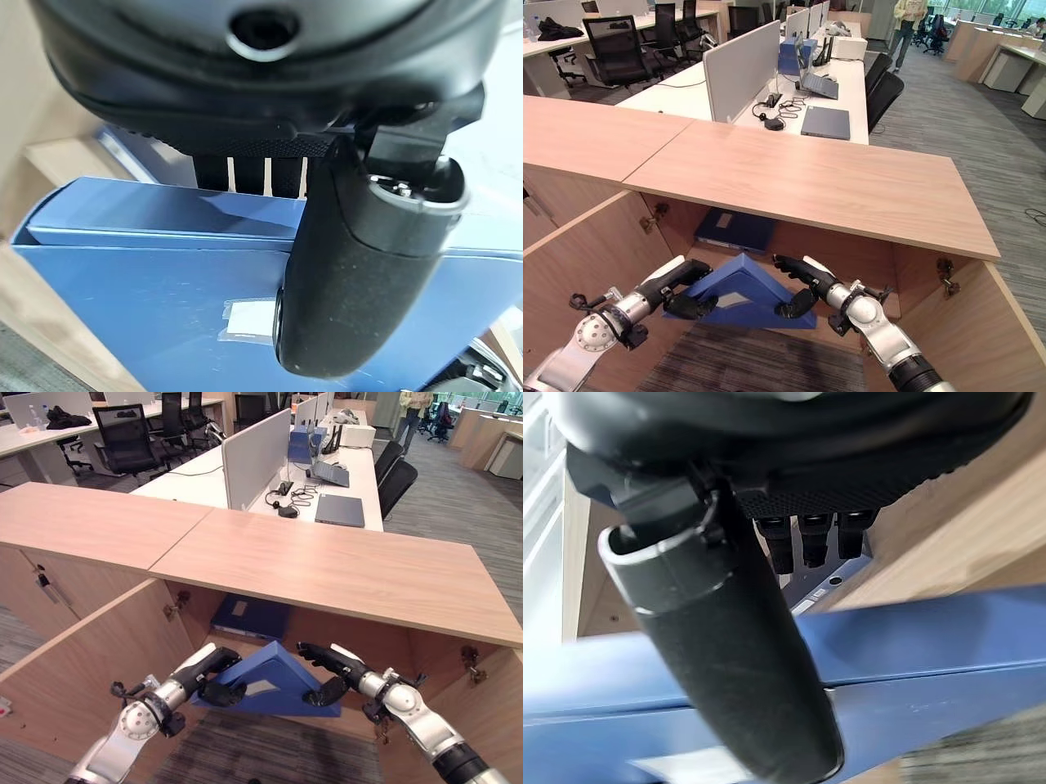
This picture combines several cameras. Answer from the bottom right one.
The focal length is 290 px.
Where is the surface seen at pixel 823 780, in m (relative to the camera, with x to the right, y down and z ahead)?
(0.012, 0.059, 0.085)

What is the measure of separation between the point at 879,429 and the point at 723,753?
16.8 centimetres

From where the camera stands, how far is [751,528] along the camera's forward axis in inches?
2.64

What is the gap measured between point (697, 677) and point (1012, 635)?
0.154 m

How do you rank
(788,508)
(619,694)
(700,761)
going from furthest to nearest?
(700,761) > (619,694) > (788,508)

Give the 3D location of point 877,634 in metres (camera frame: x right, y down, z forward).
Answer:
(0.045, 0.023, 0.140)

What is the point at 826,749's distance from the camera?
0.080 meters

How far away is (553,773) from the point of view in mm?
154

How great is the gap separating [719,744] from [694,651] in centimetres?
11.4

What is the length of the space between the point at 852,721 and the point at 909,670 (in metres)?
0.051

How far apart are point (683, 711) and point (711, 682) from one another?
0.250ft

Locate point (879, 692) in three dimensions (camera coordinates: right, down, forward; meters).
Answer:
(0.046, 0.051, 0.136)

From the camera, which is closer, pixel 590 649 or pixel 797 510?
pixel 797 510

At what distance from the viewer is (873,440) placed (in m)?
0.054

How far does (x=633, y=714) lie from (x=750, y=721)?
0.084 m

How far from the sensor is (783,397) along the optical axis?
0.048 m

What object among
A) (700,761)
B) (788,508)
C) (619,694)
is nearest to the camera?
(788,508)

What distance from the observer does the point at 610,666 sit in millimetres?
126

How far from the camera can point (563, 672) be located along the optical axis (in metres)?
0.129

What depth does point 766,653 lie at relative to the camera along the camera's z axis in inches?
2.54

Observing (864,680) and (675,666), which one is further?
(864,680)

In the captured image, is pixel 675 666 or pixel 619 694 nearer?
pixel 675 666

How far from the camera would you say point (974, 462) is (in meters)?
0.337
